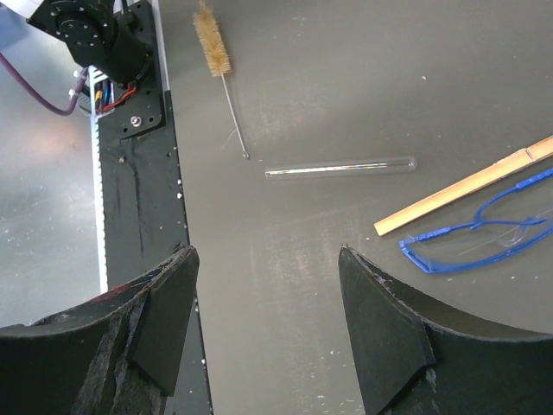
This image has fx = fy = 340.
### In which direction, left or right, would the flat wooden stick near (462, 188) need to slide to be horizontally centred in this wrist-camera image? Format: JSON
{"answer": "left"}

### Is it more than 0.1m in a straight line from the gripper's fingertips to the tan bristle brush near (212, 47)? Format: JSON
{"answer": true}

